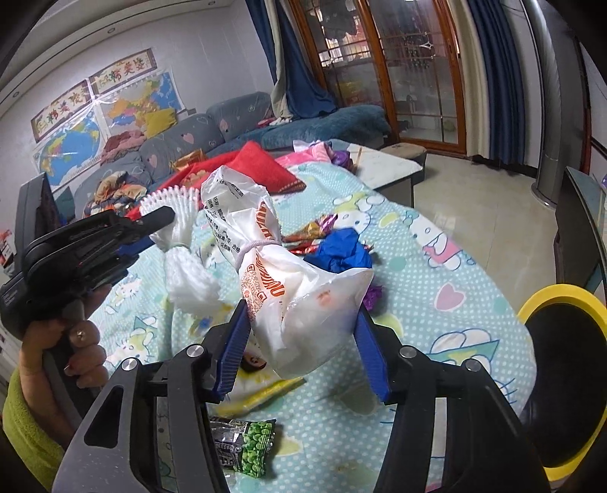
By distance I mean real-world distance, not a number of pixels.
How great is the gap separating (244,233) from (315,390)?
0.435ft

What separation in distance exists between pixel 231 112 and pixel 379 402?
305.7 cm

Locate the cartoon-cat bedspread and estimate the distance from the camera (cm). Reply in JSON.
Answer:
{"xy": [448, 266], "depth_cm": 21.4}

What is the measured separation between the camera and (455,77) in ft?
4.113

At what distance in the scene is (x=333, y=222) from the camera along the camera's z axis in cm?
30.3

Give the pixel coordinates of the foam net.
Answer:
(190,281)

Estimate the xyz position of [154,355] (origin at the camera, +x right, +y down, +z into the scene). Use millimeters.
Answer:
(-179, 130, 220)

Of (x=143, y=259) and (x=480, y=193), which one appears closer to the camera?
(x=143, y=259)

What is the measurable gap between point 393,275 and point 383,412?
0.143 metres

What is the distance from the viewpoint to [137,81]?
5.586ft

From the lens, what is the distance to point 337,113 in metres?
1.810

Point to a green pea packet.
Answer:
[247, 449]

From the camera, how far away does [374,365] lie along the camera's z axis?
0.074m

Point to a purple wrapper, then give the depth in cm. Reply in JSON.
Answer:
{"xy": [374, 294], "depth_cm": 20.1}

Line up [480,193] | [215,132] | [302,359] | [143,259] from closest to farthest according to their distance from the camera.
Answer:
[302,359]
[143,259]
[480,193]
[215,132]

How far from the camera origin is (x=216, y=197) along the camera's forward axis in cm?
16.0

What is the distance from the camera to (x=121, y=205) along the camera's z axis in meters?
1.492

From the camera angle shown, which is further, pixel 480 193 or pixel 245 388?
pixel 480 193

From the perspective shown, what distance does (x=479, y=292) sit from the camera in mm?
173

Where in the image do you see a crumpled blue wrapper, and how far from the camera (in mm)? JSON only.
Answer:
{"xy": [338, 254], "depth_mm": 200}

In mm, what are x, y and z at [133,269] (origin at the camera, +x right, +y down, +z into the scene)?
(-376, 45, 420)

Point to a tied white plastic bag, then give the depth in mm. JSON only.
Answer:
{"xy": [300, 300], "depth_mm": 101}

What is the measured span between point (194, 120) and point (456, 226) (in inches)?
109.81
